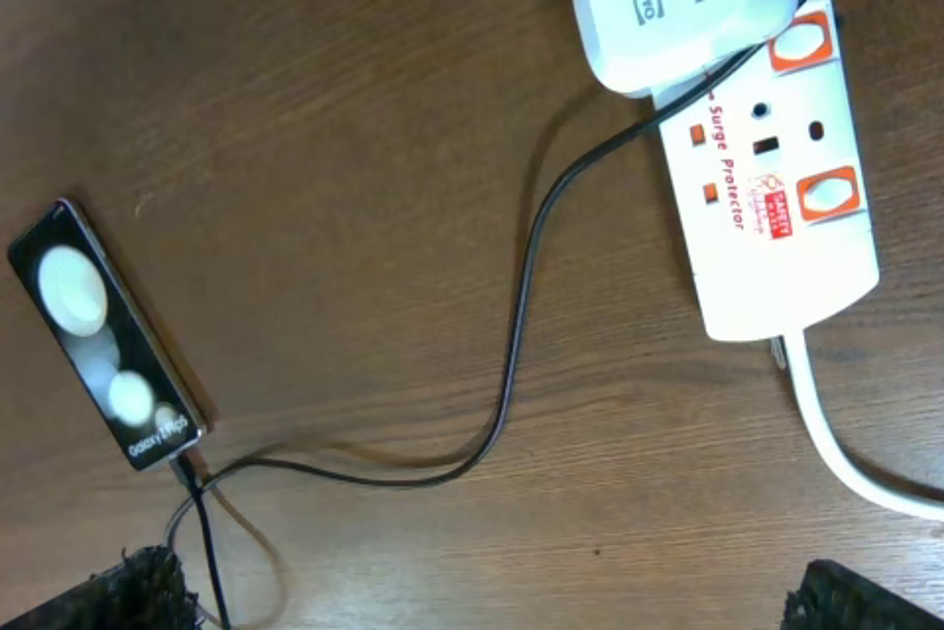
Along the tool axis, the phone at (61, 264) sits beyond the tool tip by 30.3 centimetres.
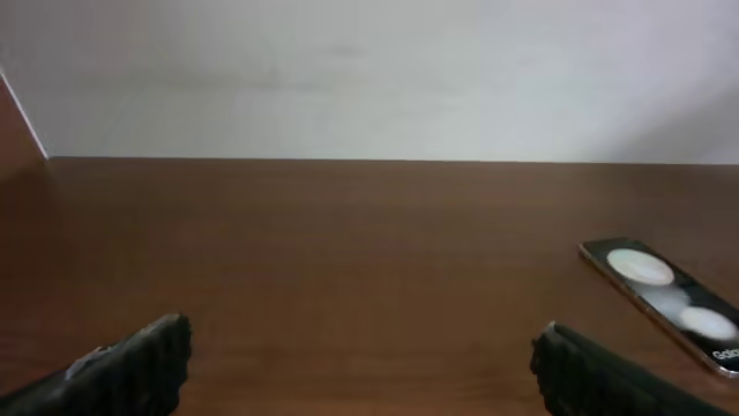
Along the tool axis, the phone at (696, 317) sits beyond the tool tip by 17.3 centimetres.
